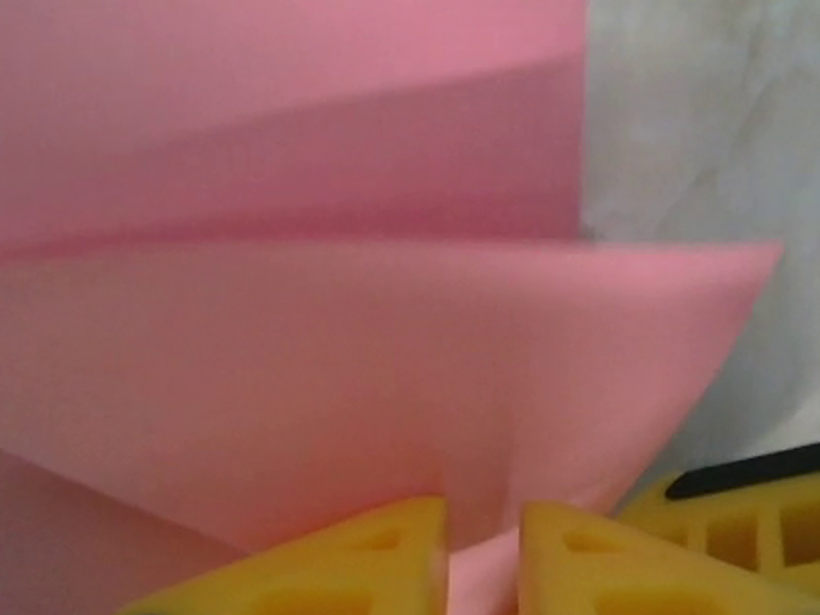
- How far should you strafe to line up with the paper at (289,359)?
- left: 22mm
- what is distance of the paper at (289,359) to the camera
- 89mm
